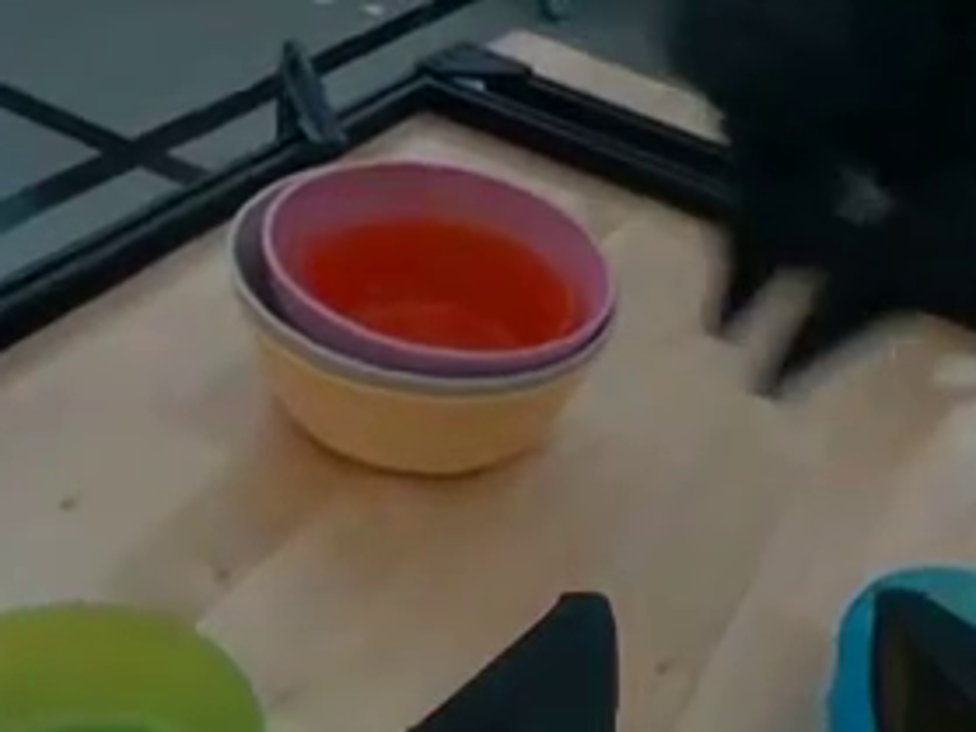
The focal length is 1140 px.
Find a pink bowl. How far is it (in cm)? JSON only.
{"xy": [302, 208], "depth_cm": 49.2}
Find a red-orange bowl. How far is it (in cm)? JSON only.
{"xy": [428, 278], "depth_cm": 54.4}
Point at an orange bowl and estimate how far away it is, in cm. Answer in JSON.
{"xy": [421, 418], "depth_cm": 46.0}
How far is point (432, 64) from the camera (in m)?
0.781
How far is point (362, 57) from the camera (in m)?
2.467
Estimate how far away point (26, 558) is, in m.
0.417
